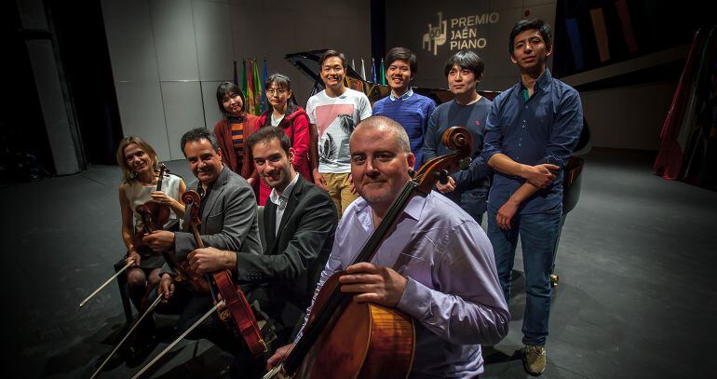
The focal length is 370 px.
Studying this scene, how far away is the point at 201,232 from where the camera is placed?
1913 mm

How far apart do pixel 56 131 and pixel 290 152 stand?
7101mm

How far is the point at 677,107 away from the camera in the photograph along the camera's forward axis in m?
5.53

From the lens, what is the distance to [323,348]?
104cm

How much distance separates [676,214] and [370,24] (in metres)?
8.99

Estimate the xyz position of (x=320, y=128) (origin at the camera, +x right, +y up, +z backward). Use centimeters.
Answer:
(-30, 49, -296)

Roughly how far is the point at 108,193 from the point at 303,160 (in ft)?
14.3

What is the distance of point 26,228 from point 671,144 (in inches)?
341

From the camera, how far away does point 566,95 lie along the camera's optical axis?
1.69m

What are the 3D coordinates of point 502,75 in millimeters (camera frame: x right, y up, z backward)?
(3510, 2772, -9070)

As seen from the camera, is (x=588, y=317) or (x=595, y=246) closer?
(x=588, y=317)

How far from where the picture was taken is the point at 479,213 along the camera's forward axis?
2369mm

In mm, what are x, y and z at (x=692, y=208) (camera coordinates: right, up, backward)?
(3785, -211, -4215)

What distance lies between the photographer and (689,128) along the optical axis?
17.3 feet

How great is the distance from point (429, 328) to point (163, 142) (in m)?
8.39

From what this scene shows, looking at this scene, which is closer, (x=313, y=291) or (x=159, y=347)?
(x=313, y=291)

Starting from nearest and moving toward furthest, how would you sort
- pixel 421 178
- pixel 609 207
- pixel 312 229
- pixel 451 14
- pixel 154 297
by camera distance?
pixel 421 178 < pixel 312 229 < pixel 154 297 < pixel 609 207 < pixel 451 14

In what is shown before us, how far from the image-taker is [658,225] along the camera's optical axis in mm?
3750

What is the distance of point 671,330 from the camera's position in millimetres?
2146

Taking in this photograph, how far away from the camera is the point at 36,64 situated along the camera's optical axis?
252 inches

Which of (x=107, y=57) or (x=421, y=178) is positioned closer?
(x=421, y=178)

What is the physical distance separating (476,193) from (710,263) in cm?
219

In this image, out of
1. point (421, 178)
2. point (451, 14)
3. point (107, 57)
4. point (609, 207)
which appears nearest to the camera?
point (421, 178)
